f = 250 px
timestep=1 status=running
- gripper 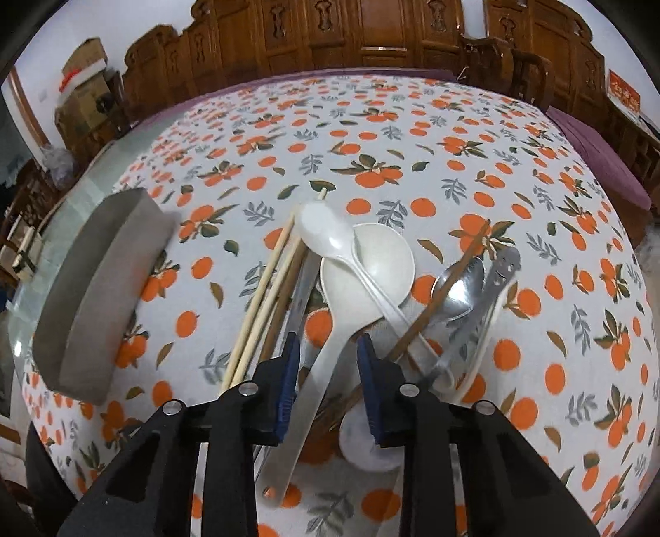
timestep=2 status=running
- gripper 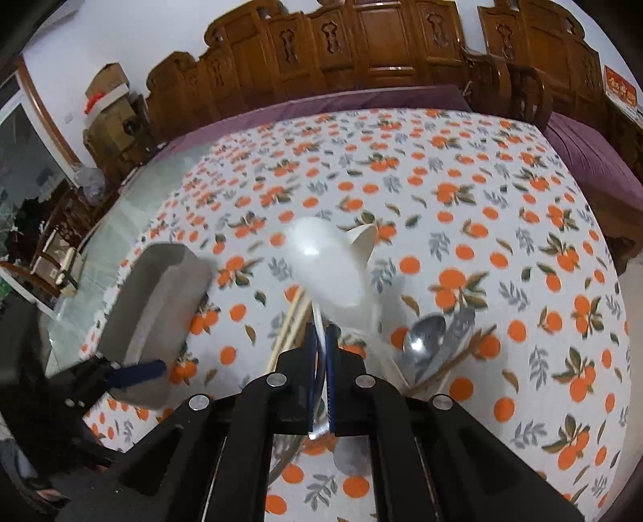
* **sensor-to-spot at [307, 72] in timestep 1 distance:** 845 mm
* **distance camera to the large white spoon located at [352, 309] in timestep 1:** 142 mm
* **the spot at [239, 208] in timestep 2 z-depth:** 370 mm
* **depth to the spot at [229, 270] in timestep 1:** 184 mm
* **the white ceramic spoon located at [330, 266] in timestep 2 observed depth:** 108 mm
